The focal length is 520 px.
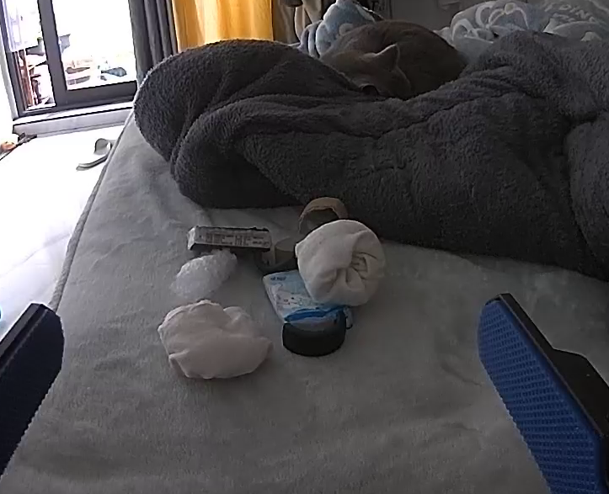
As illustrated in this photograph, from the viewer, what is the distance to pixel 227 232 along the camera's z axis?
46.2cm

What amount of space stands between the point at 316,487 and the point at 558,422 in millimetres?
226

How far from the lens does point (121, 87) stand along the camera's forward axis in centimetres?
240.8

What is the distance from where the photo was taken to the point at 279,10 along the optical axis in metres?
2.00

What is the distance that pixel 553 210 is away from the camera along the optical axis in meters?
0.45

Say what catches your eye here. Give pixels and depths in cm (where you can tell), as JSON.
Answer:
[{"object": "grey bed", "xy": [271, 470], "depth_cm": 28.5}, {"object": "crumpled white tissue", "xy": [214, 340], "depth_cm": 33.1}, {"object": "dark grey fleece blanket", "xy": [440, 140], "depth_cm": 53.2}, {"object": "blue tissue pack", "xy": [296, 294], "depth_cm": 42.3}, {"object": "clear plastic wad", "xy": [201, 277]}, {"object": "rolled white cloth", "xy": [343, 260], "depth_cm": 39.1}]

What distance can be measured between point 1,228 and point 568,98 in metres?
1.60

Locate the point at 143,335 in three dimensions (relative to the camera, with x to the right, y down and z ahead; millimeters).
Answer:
(-124, 72, 389)

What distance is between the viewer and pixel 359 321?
406mm

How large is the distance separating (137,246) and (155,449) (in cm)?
26.1

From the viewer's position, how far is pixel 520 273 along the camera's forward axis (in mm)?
454

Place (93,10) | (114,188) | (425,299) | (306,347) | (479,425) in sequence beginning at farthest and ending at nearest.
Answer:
(93,10), (114,188), (425,299), (306,347), (479,425)

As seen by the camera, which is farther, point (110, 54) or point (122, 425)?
point (110, 54)

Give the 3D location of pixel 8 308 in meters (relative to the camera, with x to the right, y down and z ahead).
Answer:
(-0.717, 0.178, 1.120)

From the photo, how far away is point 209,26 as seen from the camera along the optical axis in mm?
1994

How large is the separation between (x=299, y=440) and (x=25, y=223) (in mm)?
1499

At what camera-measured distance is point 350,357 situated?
1.215ft

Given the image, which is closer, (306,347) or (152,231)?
(306,347)
